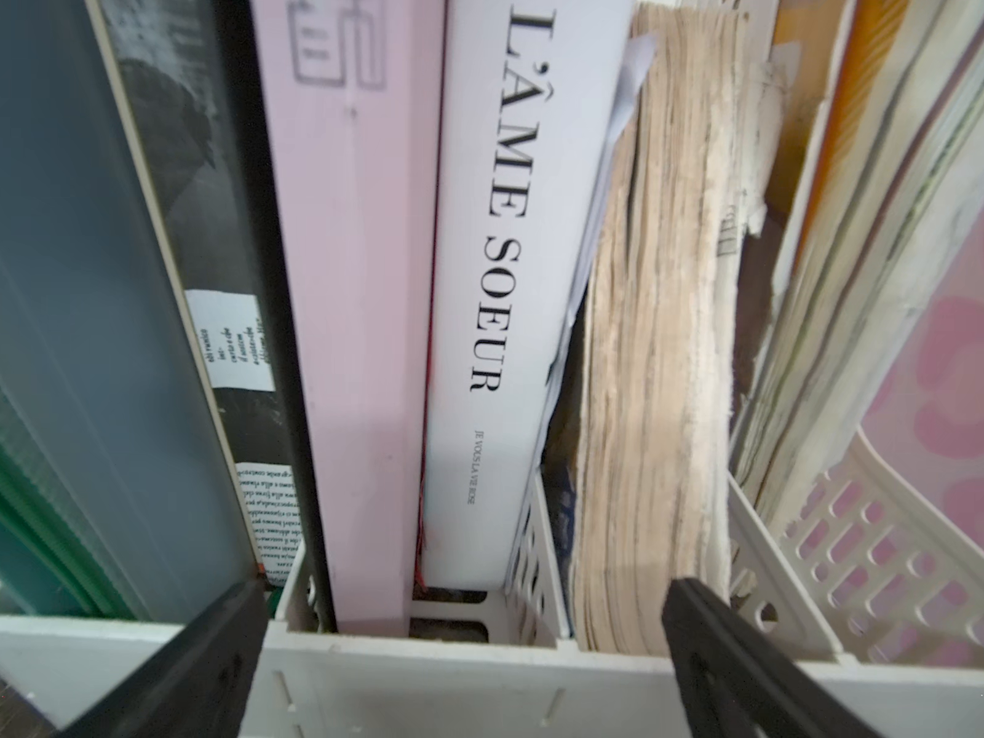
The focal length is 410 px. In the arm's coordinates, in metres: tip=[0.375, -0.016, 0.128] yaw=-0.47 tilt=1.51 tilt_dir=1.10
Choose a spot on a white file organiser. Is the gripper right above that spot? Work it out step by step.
White file organiser: pixel (448, 677)
Spot straight below the gripper: (455, 675)
Gap right in the picture ≈ -0.001 m
Gap up in the picture ≈ 0.004 m
Picture right, in the arm's axes = (cos(yaw), sin(yaw)) = (cos(-0.47), sin(-0.47)) = (0.892, -0.453)
Picture up, in the arm's axes = (-sin(yaw), cos(yaw)) = (0.453, 0.892)
Move = gap right × picture right + gap up × picture up = -0.001 × (0.892, -0.453) + 0.004 × (0.453, 0.892) = (0.001, 0.004) m
Target = tip + move = (0.375, -0.016) + (0.001, 0.004) = (0.376, -0.012) m
Length of the move = √(0.001² + 0.004²) = 0.004 m
Lined up (within 0.02 m)? 0.004 < 0.02, so yes
